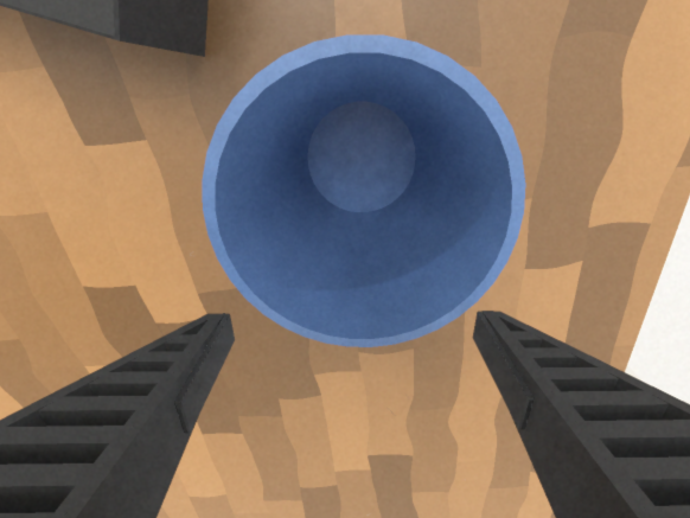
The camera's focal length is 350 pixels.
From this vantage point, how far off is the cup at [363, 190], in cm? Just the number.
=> 16
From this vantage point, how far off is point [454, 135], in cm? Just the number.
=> 10
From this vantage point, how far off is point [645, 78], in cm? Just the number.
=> 14
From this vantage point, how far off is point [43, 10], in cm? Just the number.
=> 9
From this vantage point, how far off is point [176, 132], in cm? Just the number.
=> 16
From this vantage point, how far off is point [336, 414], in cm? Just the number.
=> 24
